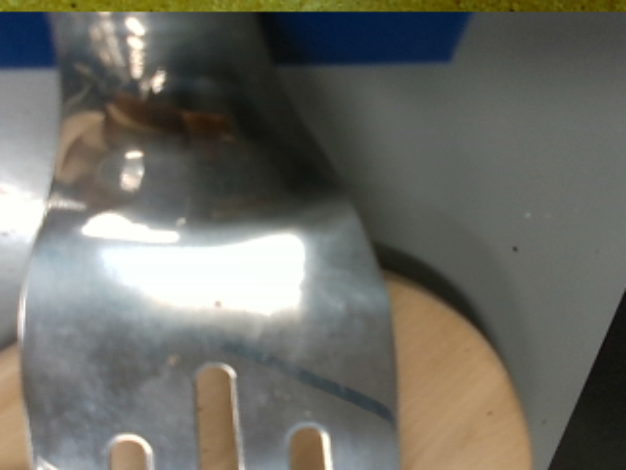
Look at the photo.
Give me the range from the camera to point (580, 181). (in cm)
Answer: ~13.6cm
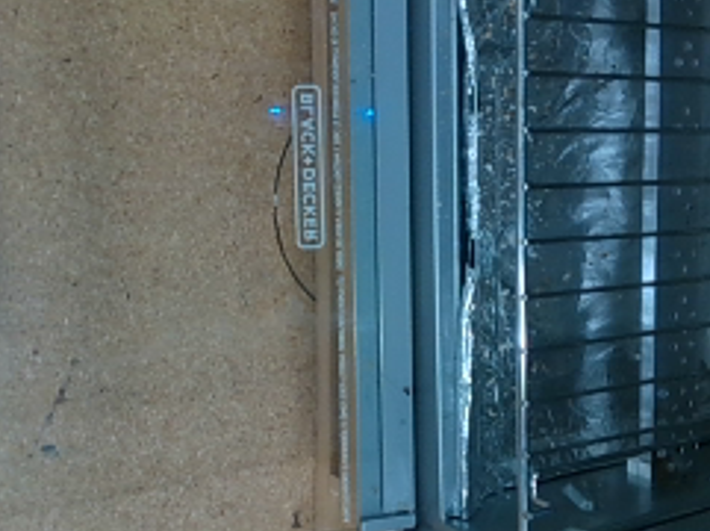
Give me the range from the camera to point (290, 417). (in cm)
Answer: ~40.9cm
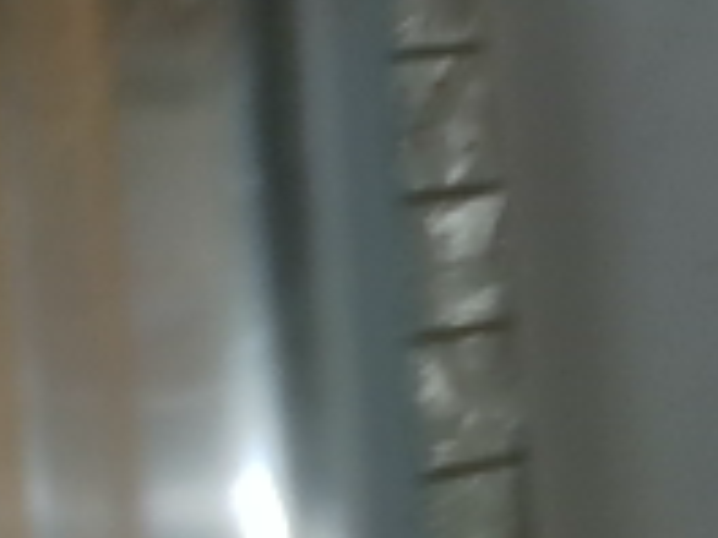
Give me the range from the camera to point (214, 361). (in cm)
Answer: ~6.5cm
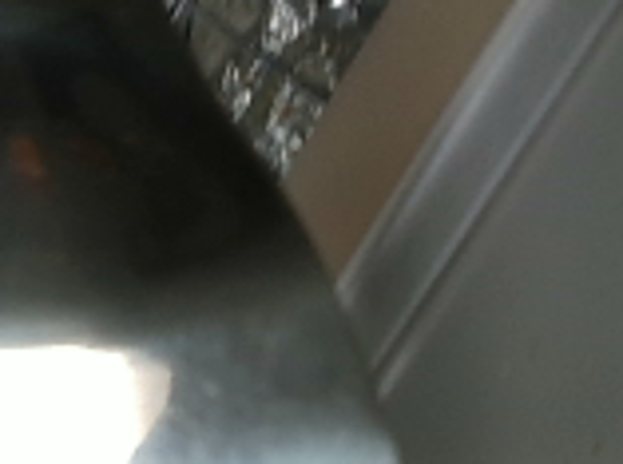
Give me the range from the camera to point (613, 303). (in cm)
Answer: ~13.9cm
